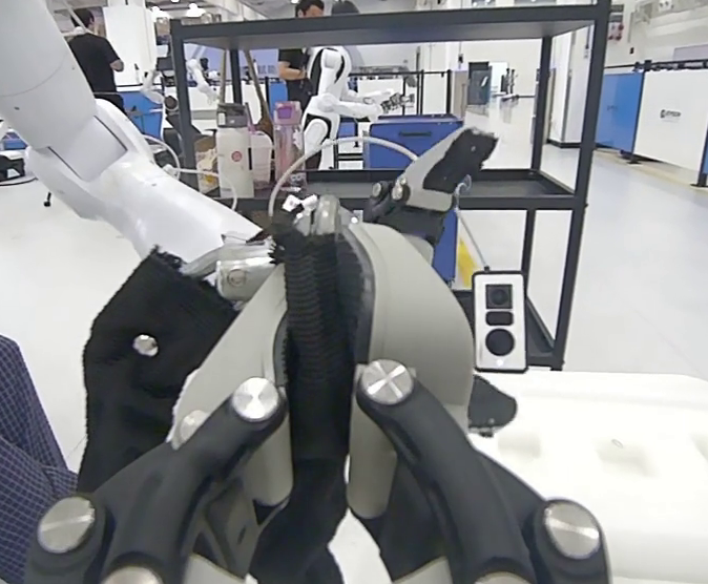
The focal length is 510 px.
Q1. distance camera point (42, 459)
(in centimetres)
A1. 92.1 centimetres

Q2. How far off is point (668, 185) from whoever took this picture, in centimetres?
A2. 392.6 centimetres

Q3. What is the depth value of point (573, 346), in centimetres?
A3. 175.5 centimetres

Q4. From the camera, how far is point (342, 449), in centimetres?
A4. 11.6 centimetres

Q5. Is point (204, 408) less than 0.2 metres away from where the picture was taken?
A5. yes

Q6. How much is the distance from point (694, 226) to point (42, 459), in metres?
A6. 3.405 metres

